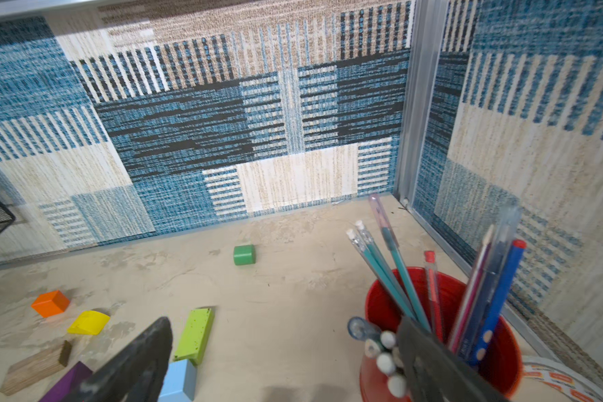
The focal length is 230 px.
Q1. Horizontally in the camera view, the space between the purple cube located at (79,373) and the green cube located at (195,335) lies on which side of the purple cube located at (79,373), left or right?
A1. Right.

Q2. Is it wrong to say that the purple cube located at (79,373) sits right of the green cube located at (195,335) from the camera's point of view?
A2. Yes.

